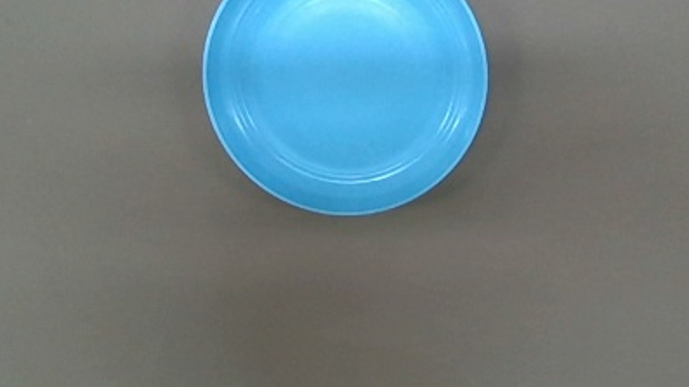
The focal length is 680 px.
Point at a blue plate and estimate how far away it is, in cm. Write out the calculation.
Location: (342, 75)
Edges: (203, 75), (488, 75)
Size in the image = 488 − 203 = 285 px
Actual size ≈ 19.9 cm
Depth = focal length × actual size / size in the image = 680 × 19.9 / 285 = 47.5 cm
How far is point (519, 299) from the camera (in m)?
0.55
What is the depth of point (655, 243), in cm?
53.1
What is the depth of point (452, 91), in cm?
48.3
